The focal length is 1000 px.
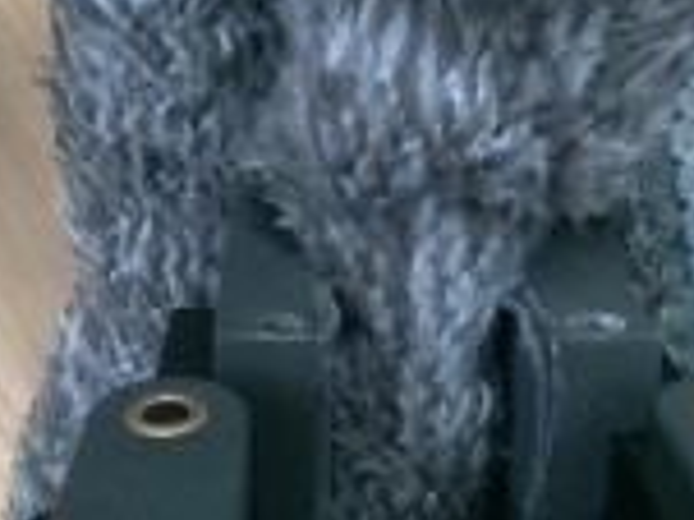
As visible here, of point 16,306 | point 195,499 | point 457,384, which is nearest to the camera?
point 195,499

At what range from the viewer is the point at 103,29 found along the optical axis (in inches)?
3.35

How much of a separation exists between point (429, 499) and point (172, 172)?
3.7 centimetres

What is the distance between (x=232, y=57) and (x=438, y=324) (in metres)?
0.029

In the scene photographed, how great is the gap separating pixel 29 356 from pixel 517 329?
0.129m

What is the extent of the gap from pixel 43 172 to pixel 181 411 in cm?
14.2

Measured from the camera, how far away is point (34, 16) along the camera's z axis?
8.52 inches

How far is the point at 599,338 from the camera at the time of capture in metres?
0.075

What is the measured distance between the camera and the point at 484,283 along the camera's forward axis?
8.2 centimetres

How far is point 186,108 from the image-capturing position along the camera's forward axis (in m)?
0.089

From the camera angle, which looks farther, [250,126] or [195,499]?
[250,126]

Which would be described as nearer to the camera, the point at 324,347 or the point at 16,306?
the point at 324,347

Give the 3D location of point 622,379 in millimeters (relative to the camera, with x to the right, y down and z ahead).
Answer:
(20, 9, 76)

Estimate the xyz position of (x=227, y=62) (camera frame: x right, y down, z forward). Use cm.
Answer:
(-1.1, -1.7, 8.7)

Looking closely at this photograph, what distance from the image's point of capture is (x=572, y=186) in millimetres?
86

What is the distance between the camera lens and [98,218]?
0.316 ft

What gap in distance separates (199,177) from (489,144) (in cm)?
2.8

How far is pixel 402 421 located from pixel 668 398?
21 mm

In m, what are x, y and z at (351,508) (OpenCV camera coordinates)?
(0.000, 0.021, 0.087)

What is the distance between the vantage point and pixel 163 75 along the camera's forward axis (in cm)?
8.7

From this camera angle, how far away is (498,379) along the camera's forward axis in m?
0.084

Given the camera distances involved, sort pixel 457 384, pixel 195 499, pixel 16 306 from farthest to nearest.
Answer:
1. pixel 16 306
2. pixel 457 384
3. pixel 195 499
